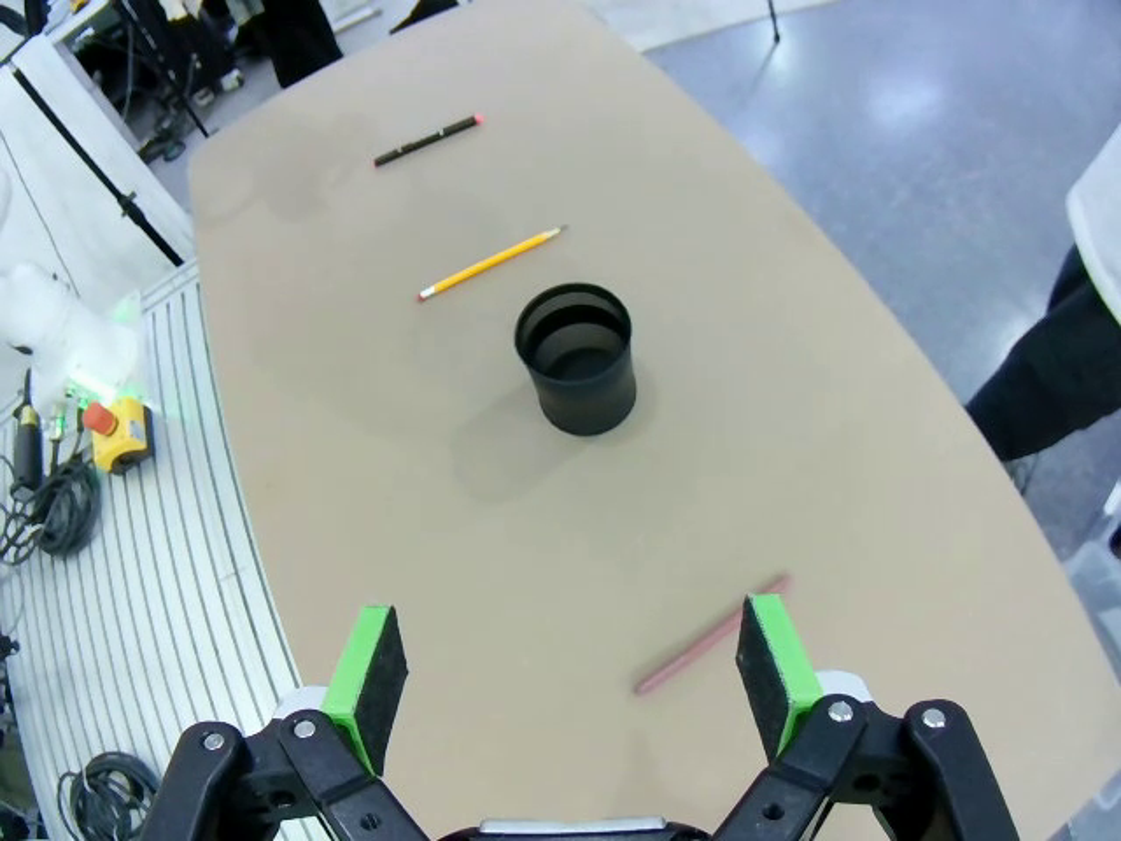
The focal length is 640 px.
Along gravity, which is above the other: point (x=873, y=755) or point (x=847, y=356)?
Point (x=873, y=755).
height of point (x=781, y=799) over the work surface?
38.6 cm.
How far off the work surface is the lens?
48.0 cm.
